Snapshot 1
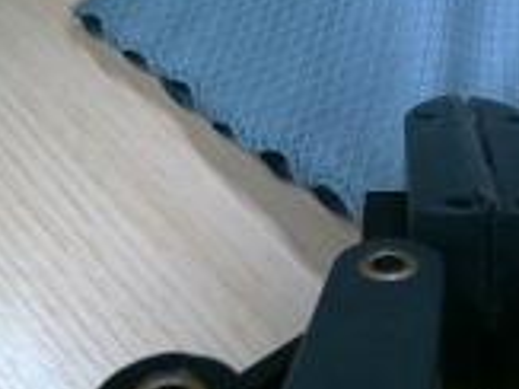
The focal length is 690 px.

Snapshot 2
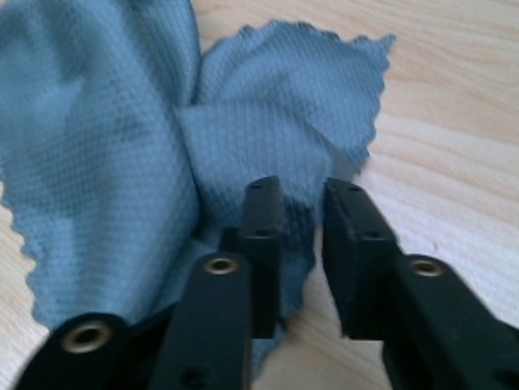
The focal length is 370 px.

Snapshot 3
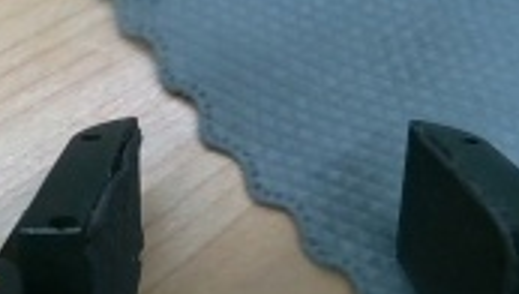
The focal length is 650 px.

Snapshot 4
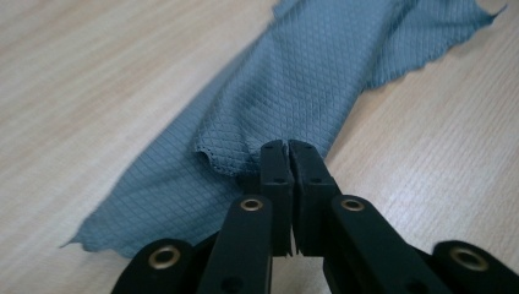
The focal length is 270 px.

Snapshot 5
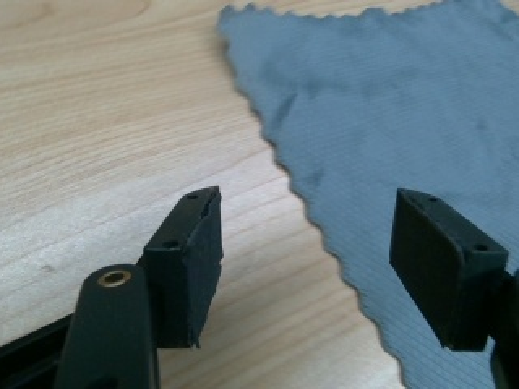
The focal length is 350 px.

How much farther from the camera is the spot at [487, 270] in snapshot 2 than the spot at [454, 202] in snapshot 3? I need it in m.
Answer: 0.044 m
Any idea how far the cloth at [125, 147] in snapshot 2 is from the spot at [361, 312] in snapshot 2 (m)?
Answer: about 0.087 m
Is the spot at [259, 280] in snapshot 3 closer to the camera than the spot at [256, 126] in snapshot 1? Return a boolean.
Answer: true
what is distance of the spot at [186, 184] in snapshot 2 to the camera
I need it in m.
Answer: about 0.114 m
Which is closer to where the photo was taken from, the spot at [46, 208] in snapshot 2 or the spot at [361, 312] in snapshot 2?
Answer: the spot at [361, 312] in snapshot 2
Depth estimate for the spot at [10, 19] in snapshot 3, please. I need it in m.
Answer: about 0.123 m
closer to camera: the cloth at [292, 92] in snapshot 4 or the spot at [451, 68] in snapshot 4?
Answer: the cloth at [292, 92] in snapshot 4
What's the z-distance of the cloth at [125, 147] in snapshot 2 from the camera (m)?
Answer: about 0.119 m
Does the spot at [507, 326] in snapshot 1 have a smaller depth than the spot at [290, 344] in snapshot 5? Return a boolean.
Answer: true
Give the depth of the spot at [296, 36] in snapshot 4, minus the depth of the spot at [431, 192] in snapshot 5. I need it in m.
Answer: -0.034 m
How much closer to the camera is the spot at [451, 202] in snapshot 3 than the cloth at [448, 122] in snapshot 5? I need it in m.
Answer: 0.105 m
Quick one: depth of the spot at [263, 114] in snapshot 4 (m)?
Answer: about 0.112 m
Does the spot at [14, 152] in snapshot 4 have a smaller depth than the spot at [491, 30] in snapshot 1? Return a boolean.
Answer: true
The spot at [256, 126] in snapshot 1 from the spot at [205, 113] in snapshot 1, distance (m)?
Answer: about 0.014 m
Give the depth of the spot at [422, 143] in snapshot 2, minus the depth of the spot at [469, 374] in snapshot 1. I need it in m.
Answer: 0.069 m
